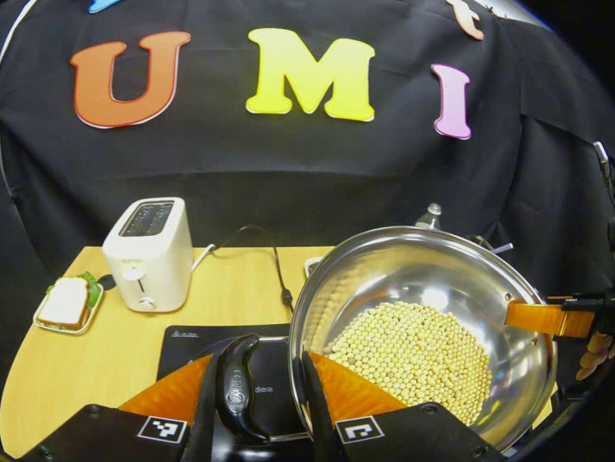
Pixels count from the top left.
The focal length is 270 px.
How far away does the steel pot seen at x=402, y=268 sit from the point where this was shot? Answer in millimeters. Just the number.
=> 252
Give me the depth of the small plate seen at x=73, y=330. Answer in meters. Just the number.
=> 0.284
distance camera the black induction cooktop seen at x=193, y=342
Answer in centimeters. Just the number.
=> 31.5
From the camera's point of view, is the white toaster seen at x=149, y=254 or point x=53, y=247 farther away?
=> point x=53, y=247
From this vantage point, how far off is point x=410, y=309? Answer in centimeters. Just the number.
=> 24.8
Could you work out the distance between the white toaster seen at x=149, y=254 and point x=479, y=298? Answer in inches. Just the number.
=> 17.1
